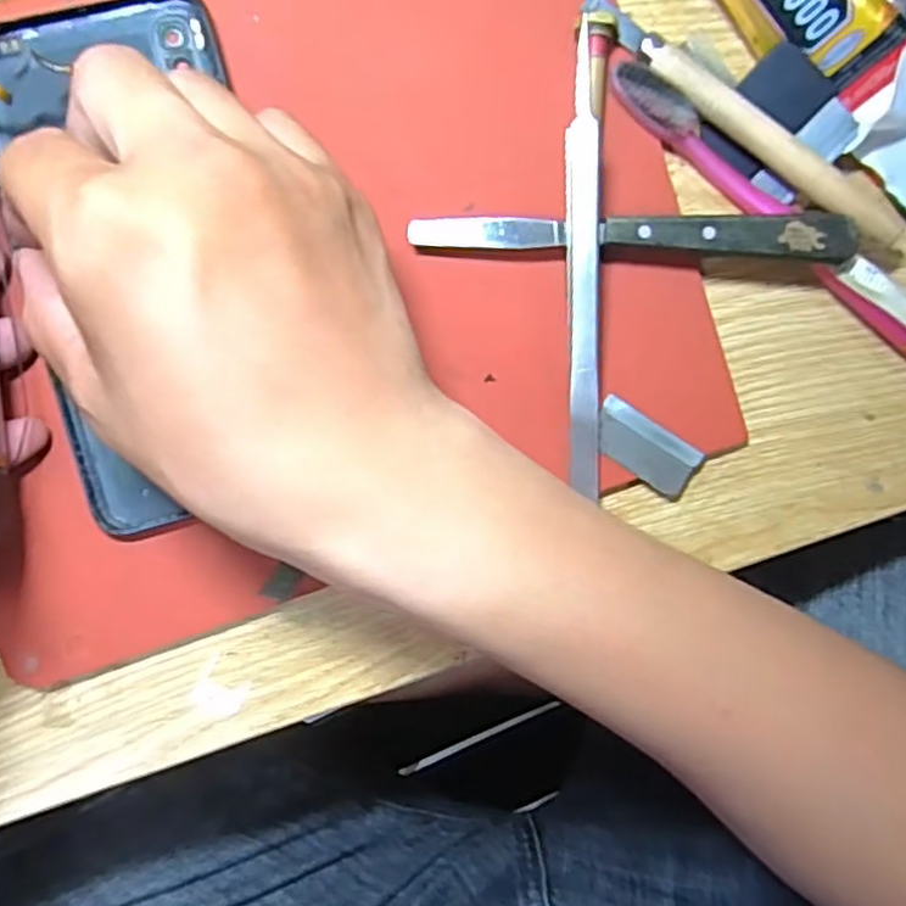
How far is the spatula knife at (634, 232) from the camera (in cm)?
25.3
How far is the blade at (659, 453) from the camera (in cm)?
26.5
